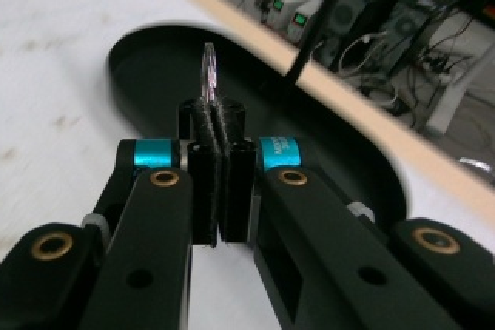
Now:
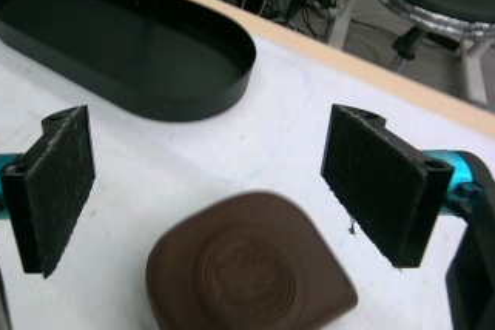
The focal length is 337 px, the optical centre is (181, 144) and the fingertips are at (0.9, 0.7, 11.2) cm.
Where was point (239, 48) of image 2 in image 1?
[377, 178]
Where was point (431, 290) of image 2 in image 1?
out of view
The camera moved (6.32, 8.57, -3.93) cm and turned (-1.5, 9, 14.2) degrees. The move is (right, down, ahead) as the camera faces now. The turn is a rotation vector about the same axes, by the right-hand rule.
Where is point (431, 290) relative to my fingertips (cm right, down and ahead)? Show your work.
Same point in image 1: out of view, so can't triangulate
Estimated depth ≈ 20.7 cm
Right of the camera ≈ 15.5 cm
Down from the camera ≈ 9.1 cm
Offset = (right, down, depth) - fingertips = (15.5, 9.1, 20.7) - (0.9, 0.7, 11.2) = (14.6, 8.4, 9.5) cm
Would the fingertips close on that exact spot? no
